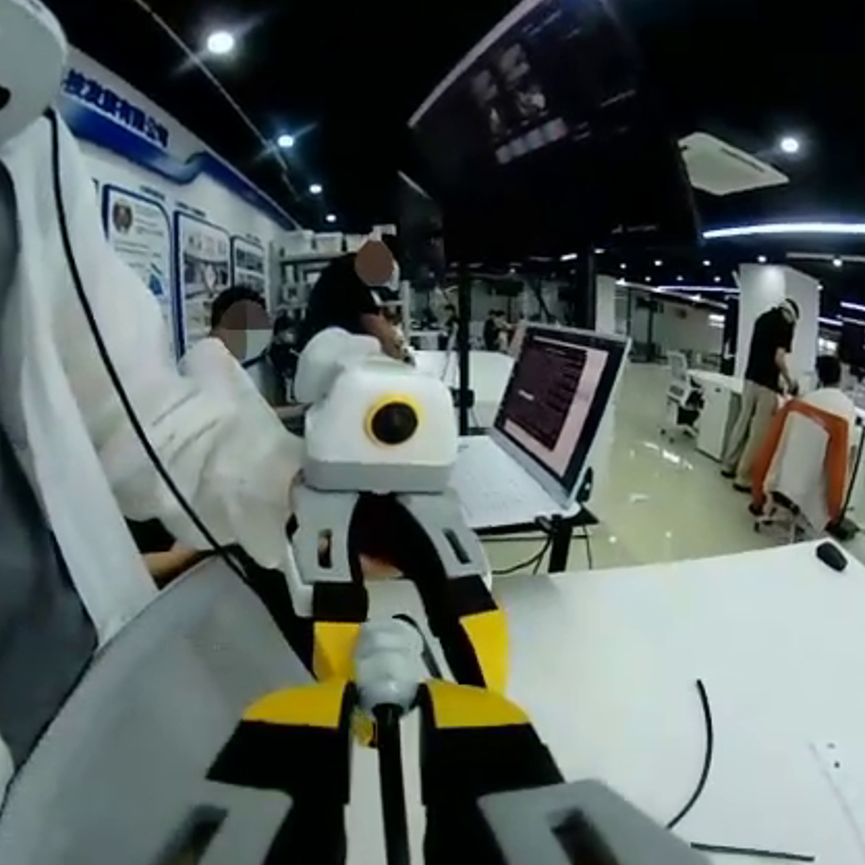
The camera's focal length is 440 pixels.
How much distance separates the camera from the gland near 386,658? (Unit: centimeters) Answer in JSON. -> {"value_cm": 12.0}
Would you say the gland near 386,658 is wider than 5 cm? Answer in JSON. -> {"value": false}
